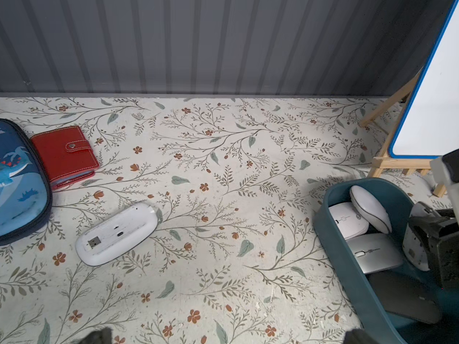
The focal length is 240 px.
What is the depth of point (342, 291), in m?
0.37
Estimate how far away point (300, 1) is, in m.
0.48
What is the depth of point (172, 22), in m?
0.47
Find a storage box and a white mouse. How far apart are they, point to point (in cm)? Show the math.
Storage box: at (438, 342), depth ≈ 32.5 cm
White mouse: at (365, 201), depth ≈ 39.2 cm
Gap across the image ≈ 18.5 cm
Depth gap = 39.2 - 32.5 = 6.7 cm
Straight-line distance = sqrt(gap across the image^2 + depth gap^2) = sqrt(18.5^2 + 6.7^2) = 19.7 cm
